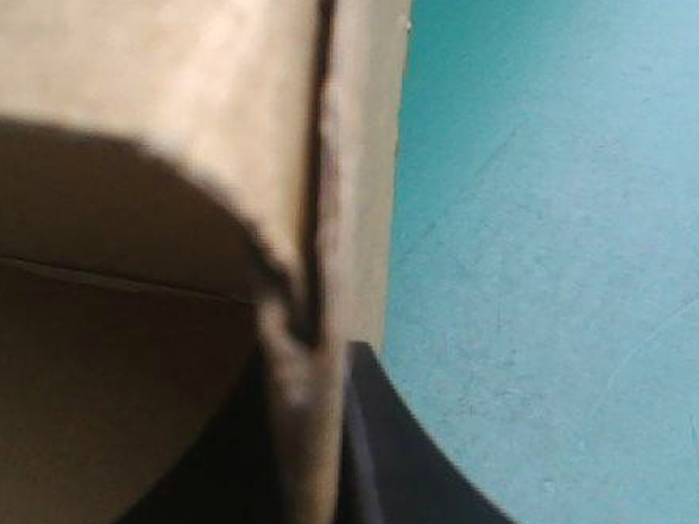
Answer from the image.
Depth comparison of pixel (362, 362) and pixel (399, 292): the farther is pixel (399, 292).
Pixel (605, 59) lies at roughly 32.2 cm from the camera.
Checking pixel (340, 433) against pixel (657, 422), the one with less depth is pixel (340, 433).
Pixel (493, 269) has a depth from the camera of 26.8 cm.
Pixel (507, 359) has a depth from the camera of 25.2 cm.
